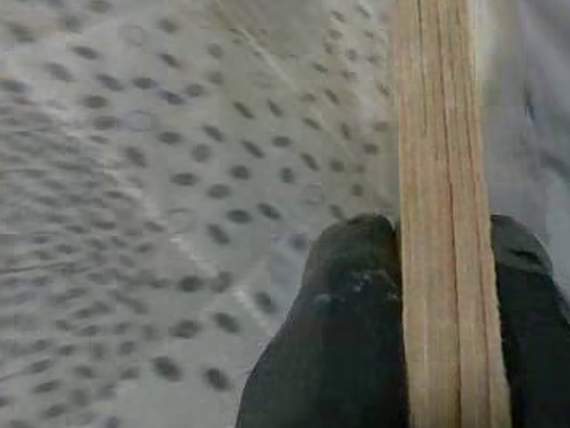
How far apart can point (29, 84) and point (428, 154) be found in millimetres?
168

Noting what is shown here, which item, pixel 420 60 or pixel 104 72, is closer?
pixel 420 60

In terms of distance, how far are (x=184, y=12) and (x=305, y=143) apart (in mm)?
68

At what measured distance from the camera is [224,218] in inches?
8.49

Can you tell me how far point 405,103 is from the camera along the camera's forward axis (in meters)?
0.08

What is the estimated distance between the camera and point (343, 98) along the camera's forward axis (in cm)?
27.7

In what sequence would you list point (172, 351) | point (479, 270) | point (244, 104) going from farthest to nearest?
1. point (244, 104)
2. point (172, 351)
3. point (479, 270)

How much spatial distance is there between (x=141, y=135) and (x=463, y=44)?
0.498ft

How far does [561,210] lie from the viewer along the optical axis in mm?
232

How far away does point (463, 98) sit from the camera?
0.08 metres

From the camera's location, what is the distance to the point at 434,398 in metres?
0.06

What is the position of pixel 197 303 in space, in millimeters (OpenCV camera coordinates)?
(-25, 26, 196)

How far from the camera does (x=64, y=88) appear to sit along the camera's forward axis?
0.21 m

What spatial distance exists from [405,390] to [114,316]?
0.14m

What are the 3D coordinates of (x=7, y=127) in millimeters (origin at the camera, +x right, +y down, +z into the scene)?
(-79, -25, 199)

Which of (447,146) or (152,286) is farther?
(152,286)

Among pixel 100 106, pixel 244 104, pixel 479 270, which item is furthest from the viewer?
pixel 244 104

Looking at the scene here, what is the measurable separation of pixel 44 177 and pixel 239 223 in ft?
0.19

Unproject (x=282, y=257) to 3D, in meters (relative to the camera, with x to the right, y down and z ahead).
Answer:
(-0.001, 0.014, 0.218)

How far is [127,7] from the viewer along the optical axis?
0.24 m

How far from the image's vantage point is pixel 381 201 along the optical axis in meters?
0.26

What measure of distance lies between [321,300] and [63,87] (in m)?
0.17

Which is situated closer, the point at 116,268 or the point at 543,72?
the point at 116,268
